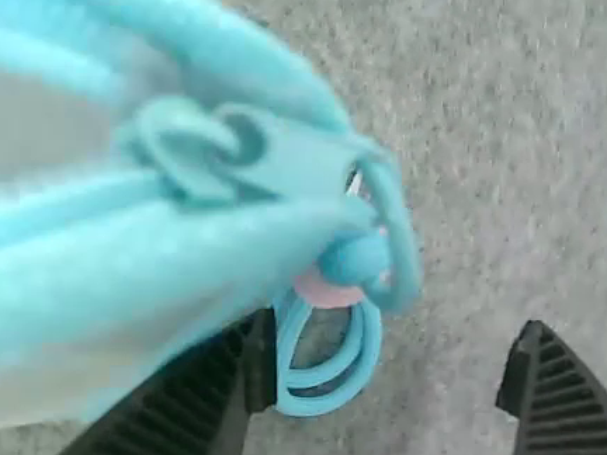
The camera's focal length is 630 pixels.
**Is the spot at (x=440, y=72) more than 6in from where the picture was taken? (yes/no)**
Yes

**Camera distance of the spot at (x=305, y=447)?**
The spot at (x=305, y=447) sits about 19.4cm away.

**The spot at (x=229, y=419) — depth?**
Its depth is about 10.9cm.

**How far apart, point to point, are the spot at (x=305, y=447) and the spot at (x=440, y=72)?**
Around 13.2cm, point to point.

